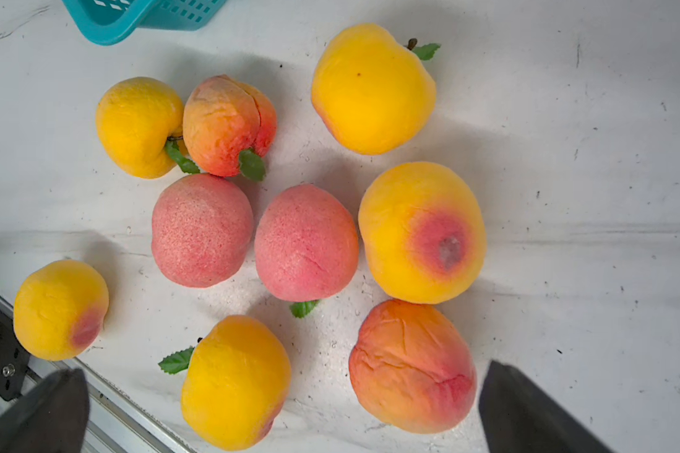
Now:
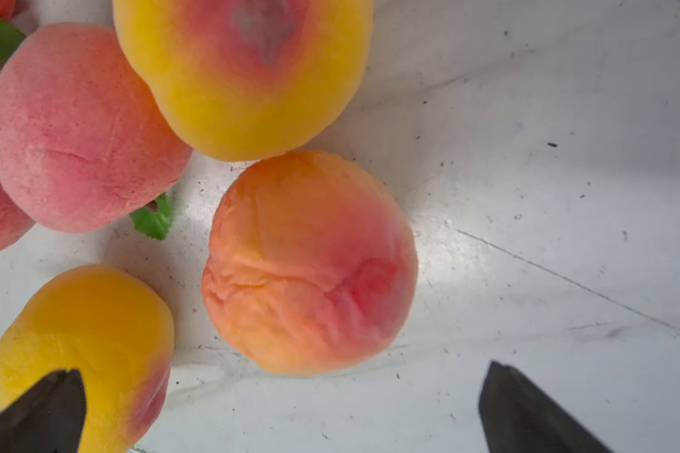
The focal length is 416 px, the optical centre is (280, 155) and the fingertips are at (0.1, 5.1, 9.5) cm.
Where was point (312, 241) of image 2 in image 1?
[434, 354]
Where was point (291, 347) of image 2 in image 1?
[410, 404]
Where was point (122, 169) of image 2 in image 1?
[333, 278]
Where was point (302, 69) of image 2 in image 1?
[455, 275]
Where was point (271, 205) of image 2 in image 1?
[412, 327]
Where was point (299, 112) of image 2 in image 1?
[444, 291]
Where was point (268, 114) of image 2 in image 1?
[433, 288]
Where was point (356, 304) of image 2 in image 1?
[451, 393]
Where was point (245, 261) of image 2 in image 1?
[392, 351]
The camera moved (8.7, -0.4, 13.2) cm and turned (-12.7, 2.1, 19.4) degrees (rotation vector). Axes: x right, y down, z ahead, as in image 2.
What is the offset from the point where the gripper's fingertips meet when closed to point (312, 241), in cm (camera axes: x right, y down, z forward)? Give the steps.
Same point in image 1: (434, 354)
Lens distortion: small
Corrected for the turn = (434, 354) rotated by (12.7, -2.1, -19.4) degrees = (446, 196)
Disparity in x = 446 - 312 = 134 px
Pixels from centre = 446 - 280 = 166 px
Depth = (focal length * move right - pixels from centre * move ahead) / disparity = (416 * 8.7 - 166 * 13.2) / 134 = (3619.2 - 2191.2) / 134 = 1428 / 134 = 10.7 cm
Right of the camera = (x - centre x) * depth / focal length = (312 - 280) * 10.7 / 416 = 0.8 cm
Down from the camera = (y - centre y) * depth / focal length = (241 - 155) * 10.7 / 416 = 2.2 cm
Offset = (right, down, depth) - fingertips = (0.8, 2.2, 10.7) - (0.1, 5.1, 9.5) = (0.7, -2.9, 1.2) cm
Is that point where the fingertips would close? no
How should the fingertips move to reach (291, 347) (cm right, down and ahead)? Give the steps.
Same point in image 1: (410, 404)
Lens distortion: small
Corrected for the turn = (410, 404) rotated by (12.7, -2.1, -19.4) degrees = (437, 244)
Disparity in x = 437 - 291 = 146 px
Pixels from centre = 437 - 280 = 157 px
Depth = (focal length * move right - pixels from centre * move ahead) / disparity = (416 * 8.7 - 157 * 13.2) / 146 = (3619.2 - 2072.4) / 146 = 1546.8 / 146 = 10.6 cm
Right of the camera ~ 0.3 cm
Down from the camera ~ 4.6 cm
Offset = (right, down, depth) - fingertips = (0.3, 4.6, 10.6) - (0.1, 5.1, 9.5) = (0.2, -0.5, 1.1) cm
Is that point where the fingertips would close? maybe
